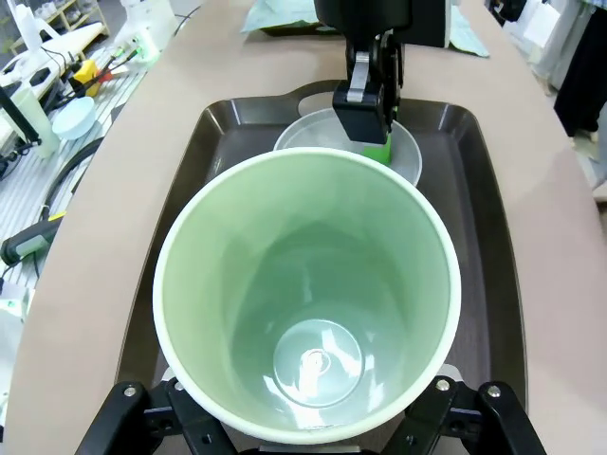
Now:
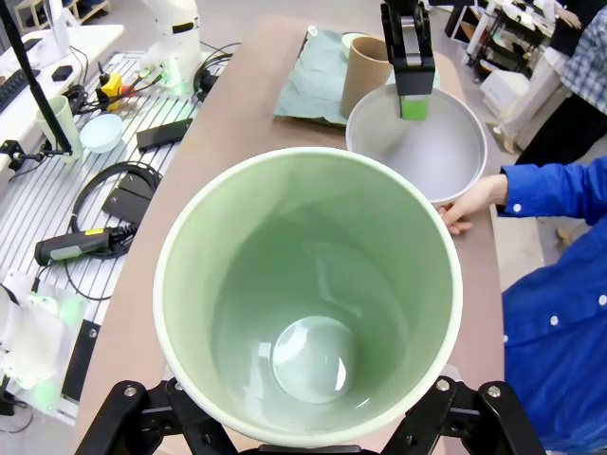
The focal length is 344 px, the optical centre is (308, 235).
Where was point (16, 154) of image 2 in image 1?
out of view
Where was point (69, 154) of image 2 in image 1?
[38, 143]
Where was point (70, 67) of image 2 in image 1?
[47, 69]
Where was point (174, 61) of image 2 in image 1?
[147, 31]
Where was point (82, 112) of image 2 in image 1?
[59, 105]
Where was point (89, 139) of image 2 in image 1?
[58, 125]
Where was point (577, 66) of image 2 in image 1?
out of view
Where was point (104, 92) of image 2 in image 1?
[77, 79]
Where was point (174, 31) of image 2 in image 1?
[139, 0]
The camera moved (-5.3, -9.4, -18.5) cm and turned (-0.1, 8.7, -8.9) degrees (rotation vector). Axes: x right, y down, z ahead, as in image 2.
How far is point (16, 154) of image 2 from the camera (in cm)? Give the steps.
Match in image 1: out of view, so can't triangulate
Depth ≈ 62.6 cm
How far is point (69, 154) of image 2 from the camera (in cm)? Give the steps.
Match in image 1: (38, 143)
Lens distortion: too large to triangulate
Depth ≈ 62.1 cm
